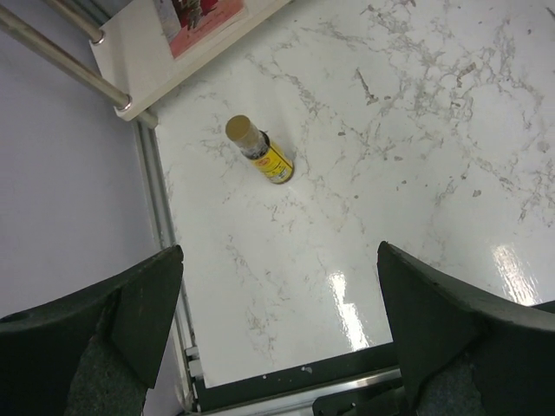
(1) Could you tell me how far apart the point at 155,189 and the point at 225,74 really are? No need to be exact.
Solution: Around 0.22 meters, point to point.
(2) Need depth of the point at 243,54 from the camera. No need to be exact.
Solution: The point at 243,54 sits about 0.56 meters away.
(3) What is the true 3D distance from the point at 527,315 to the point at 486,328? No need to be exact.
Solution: Best guess: 0.01 meters.
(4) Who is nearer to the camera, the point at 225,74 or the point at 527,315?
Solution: Pretty sure it's the point at 527,315.
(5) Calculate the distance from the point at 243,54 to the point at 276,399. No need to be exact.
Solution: Approximately 0.52 meters.
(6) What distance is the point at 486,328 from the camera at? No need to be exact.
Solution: The camera is 0.07 meters from the point at 486,328.
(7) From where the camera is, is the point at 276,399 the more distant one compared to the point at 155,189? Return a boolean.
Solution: false
